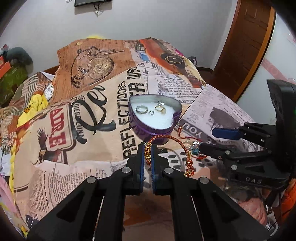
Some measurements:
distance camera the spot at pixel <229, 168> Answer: 3.6 inches
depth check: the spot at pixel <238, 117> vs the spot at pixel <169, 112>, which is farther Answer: the spot at pixel <238, 117>
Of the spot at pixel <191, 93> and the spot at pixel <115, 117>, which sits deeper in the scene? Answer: the spot at pixel <191, 93>
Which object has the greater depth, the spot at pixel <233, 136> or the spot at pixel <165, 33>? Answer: the spot at pixel <165, 33>
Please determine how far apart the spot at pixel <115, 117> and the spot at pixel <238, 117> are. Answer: 13.1 inches
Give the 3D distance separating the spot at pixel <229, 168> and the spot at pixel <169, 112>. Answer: 5.6 inches
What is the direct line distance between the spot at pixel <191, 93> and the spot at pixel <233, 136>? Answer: 7.5 inches
